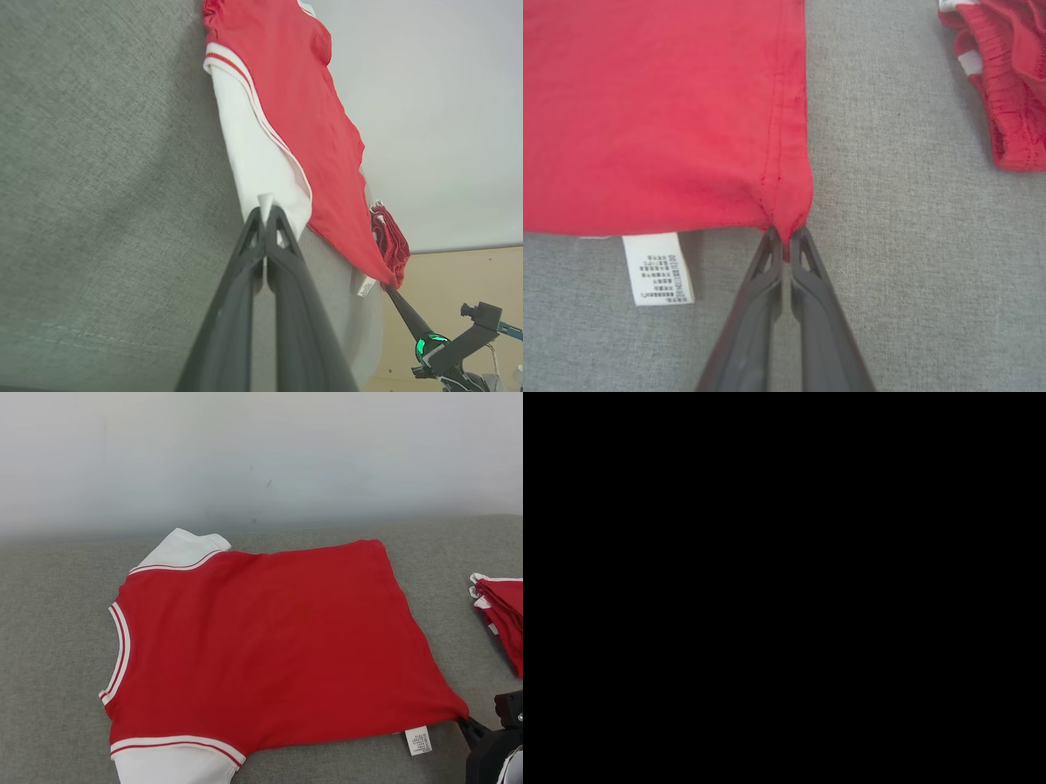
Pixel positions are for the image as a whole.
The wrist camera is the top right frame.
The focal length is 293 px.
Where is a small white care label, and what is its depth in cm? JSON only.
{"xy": [658, 268], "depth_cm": 12.2}
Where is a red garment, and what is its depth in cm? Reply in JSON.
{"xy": [592, 106], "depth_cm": 15.7}
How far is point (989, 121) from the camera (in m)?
0.17
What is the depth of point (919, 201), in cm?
15.1
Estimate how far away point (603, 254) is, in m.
0.14
